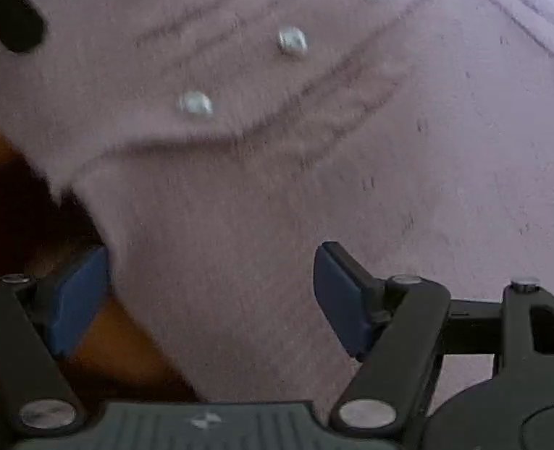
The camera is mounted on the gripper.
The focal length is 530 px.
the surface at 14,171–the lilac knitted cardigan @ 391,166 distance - 5.8in
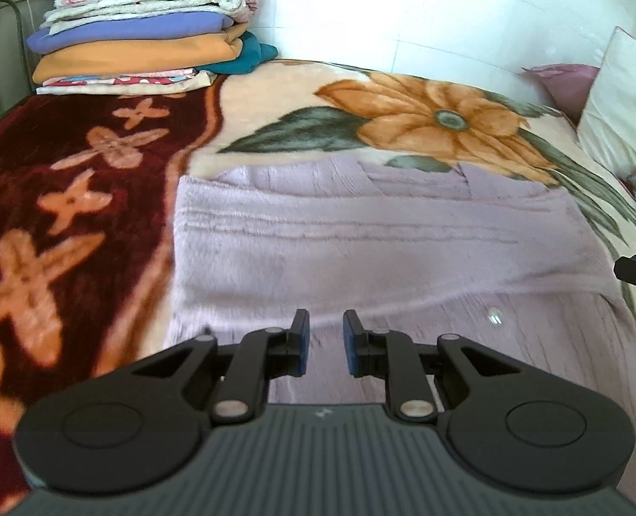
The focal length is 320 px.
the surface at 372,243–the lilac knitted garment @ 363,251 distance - 0.5in
